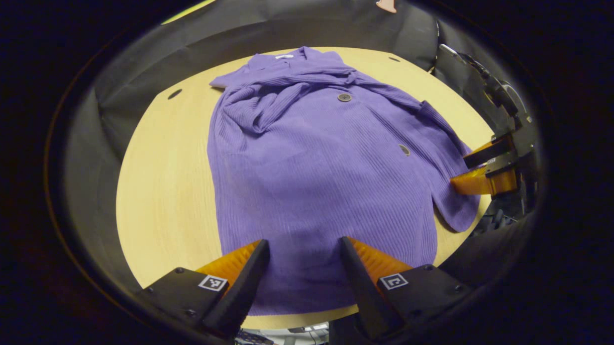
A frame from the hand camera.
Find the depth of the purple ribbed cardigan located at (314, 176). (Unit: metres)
0.170 m
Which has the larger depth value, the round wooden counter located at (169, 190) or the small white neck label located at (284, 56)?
the small white neck label
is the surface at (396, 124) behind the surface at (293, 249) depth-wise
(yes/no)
yes
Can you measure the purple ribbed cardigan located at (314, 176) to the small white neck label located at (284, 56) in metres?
0.434 m
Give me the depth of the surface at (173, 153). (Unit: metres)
0.204 m
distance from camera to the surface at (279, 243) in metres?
0.139 m
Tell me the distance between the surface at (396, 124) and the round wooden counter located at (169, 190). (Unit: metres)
0.362 m
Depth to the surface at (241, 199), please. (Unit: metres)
0.163 m
